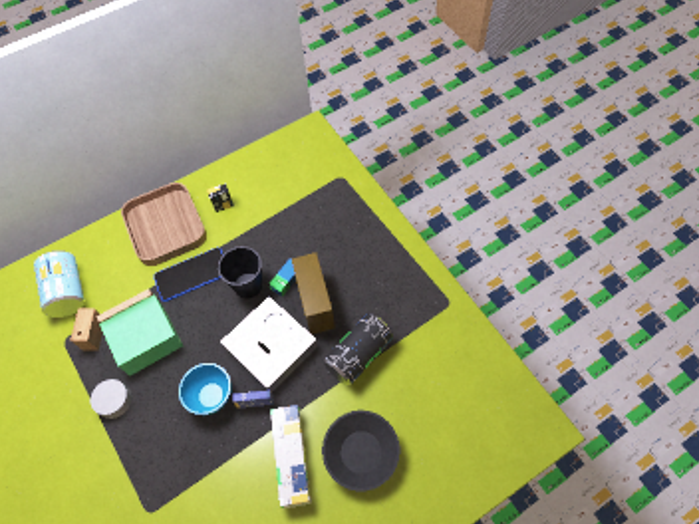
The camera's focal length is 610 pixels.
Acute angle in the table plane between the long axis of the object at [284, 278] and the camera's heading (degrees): 39
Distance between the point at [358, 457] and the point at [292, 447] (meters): 0.11
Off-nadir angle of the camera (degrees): 28
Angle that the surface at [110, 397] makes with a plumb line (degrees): 89
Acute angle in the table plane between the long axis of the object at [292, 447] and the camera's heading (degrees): 5
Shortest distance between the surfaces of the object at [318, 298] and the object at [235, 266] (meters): 0.06
